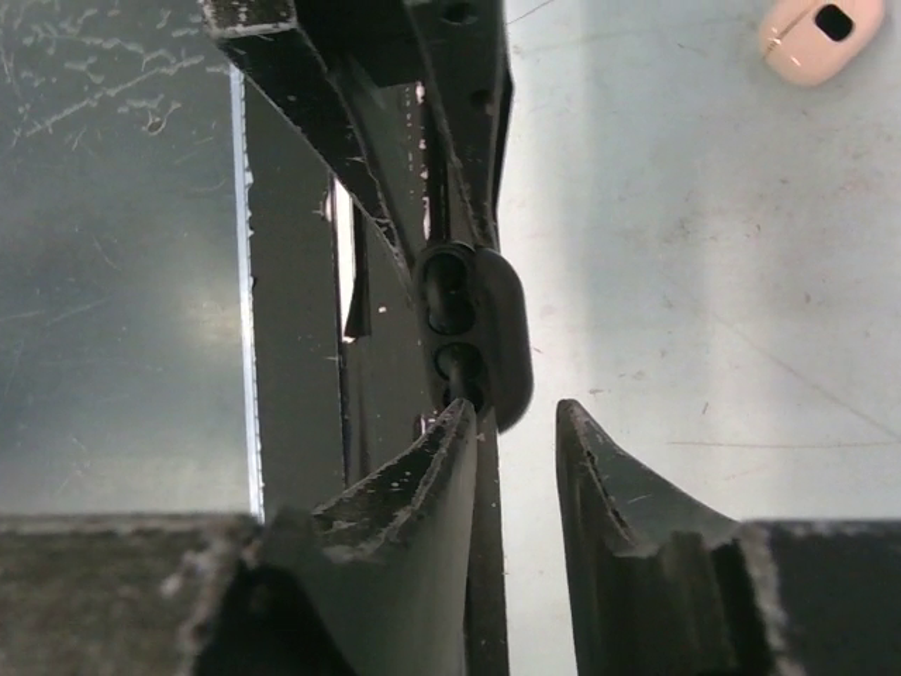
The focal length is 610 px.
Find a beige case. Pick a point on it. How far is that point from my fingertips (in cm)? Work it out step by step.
Where the fingertips would meet: pixel (513, 412), depth: about 14.9 cm
Beige case: pixel (807, 57), depth: about 28.8 cm
Ahead = object depth - fingertip depth = 28.8 - 14.9 = 13.9 cm
Right of the fingertips: about 14.0 cm
Down from the fingertips: about -15.3 cm
Total distance = sqrt(ahead^2 + right^2 + down^2) = sqrt(13.9^2 + 14.0^2 + (-15.3)^2) = 25.0 cm
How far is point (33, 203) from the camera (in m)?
0.421
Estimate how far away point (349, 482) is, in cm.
36.4
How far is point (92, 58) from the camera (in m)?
0.407
